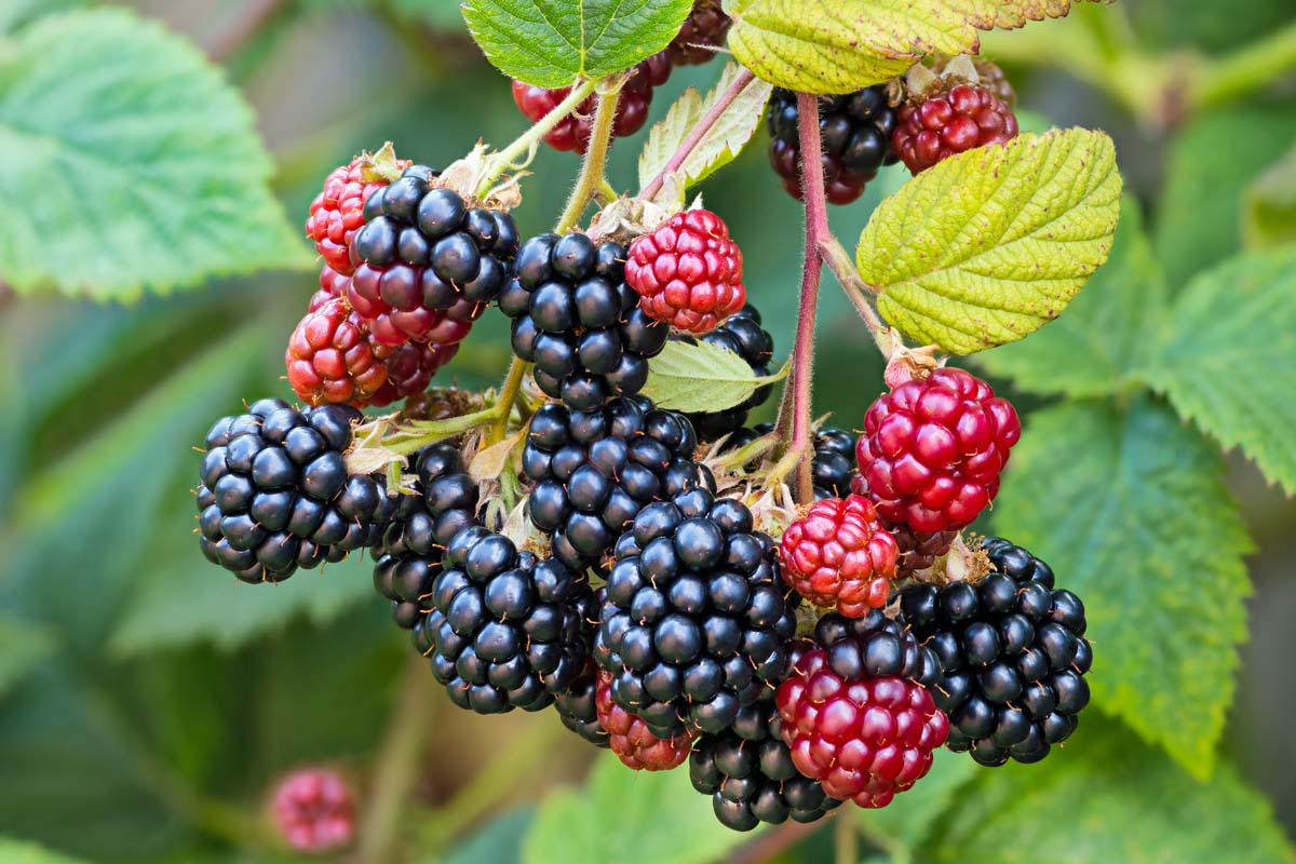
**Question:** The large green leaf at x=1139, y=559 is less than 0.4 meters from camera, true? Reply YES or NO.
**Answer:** YES

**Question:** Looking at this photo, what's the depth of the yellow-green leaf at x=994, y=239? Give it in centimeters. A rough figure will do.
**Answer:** 18 centimeters

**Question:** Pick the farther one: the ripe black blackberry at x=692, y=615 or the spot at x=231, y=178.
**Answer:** The spot at x=231, y=178

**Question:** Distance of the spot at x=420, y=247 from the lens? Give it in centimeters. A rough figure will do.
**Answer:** 18 centimeters

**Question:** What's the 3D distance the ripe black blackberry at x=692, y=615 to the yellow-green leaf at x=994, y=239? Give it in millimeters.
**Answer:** 49 millimeters

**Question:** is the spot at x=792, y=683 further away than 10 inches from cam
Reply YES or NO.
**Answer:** NO

